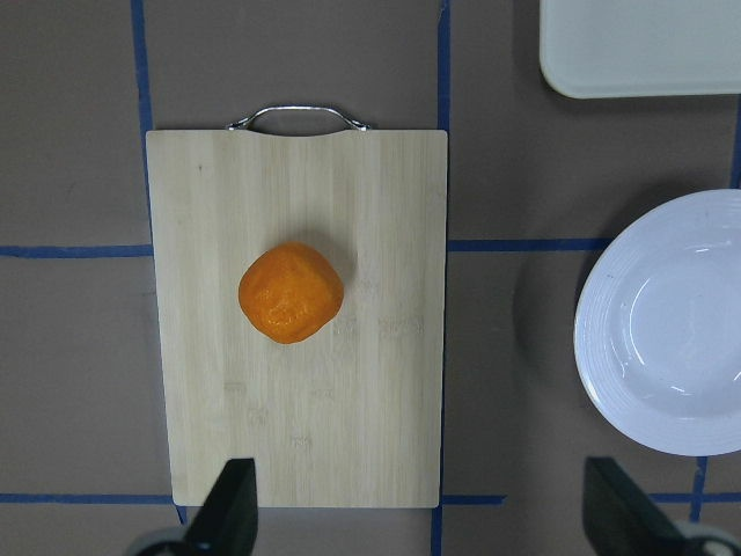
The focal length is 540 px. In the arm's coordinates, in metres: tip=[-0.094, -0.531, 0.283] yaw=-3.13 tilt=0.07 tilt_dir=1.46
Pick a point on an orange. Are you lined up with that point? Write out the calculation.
Orange: pixel (292, 292)
Going straight down, the gripper lands at: (393, 283)
Error right in the picture ~ -0.073 m
Error up in the picture ~ 0.009 m
Picture right, in the arm's axes = (cos(yaw), sin(yaw)) = (cos(-3.13), sin(-3.13)) = (-1.000, -0.012)
Picture up, in the arm's axes = (-sin(yaw), cos(yaw)) = (0.012, -1.000)
Move = error right * picture right + error up * picture up = -0.073 * (-1.000, -0.012) + 0.009 * (0.012, -1.000) = (0.073, -0.008) m
Target = tip + move = (-0.094, -0.531) + (0.073, -0.008) = (-0.021, -0.539) m
Distance to move = sqrt(0.073**2 + (-0.008)**2) = 0.073 m
Lined up (within 0.02 m)? 0.073 >= 0.02, so no
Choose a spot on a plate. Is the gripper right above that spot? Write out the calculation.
Plate: pixel (657, 327)
Going straight down, the gripper lands at: (393, 283)
Error right in the picture ~ 0.224 m
Error up in the picture ~ -0.042 m
Picture right, in the arm's axes = (cos(yaw), sin(yaw)) = (cos(-3.13), sin(-3.13)) = (-1.000, -0.012)
Picture up, in the arm's axes = (-sin(yaw), cos(yaw)) = (0.012, -1.000)
Move = error right * picture right + error up * picture up = 0.224 * (-1.000, -0.012) + (-0.042) * (0.012, -1.000) = (-0.225, 0.039) m
Target = tip + move = (-0.094, -0.531) + (-0.225, 0.039) = (-0.319, -0.492) m
Distance to move = sqrt((-0.225)**2 + 0.039**2) = 0.228 m
Lined up (within 0.02 m)? 0.228 >= 0.02, so no
